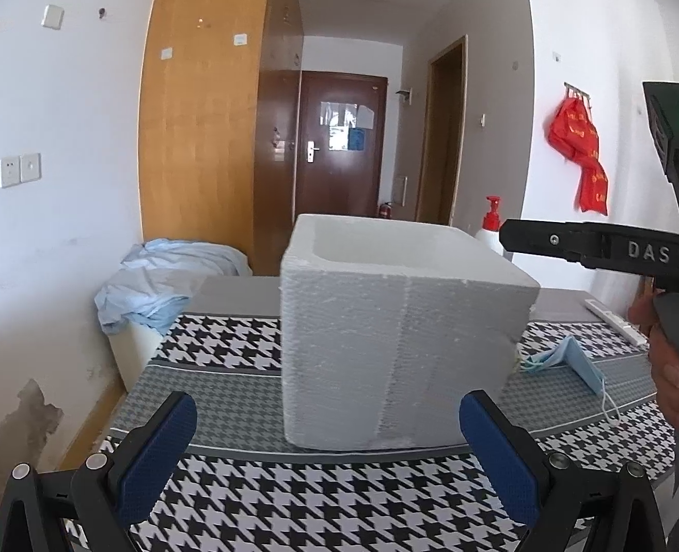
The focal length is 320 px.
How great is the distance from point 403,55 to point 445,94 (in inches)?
52.94

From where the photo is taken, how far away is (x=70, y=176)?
771 millimetres

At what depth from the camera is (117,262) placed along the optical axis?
1142 millimetres

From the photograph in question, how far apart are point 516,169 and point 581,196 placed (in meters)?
0.408

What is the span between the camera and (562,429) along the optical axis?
0.831 ft

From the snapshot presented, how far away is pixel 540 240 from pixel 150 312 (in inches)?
44.60

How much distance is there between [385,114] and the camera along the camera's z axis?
3509 mm

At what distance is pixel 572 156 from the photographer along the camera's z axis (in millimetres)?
1188

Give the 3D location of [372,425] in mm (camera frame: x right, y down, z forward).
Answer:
(26, 115, 227)

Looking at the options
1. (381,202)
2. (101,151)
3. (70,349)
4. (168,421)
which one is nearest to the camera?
(168,421)

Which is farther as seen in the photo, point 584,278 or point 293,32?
point 293,32

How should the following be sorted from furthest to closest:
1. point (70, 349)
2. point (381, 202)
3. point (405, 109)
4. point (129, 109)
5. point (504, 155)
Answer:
point (381, 202) → point (405, 109) → point (504, 155) → point (129, 109) → point (70, 349)

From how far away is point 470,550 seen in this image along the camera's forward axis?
0.484 feet

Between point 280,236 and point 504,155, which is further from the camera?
point 280,236

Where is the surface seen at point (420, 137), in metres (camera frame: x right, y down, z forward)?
(0.784, -1.342, 2.798)

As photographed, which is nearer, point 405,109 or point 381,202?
point 405,109

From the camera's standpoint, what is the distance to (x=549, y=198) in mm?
1321

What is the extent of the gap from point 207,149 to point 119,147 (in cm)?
41.1

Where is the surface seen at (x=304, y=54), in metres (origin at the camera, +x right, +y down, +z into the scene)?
(-0.384, -2.708, 3.167)

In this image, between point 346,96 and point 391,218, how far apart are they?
1.604 meters

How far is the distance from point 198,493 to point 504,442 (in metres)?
0.222

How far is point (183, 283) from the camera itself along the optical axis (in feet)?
3.474

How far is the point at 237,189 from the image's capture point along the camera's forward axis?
1341 millimetres
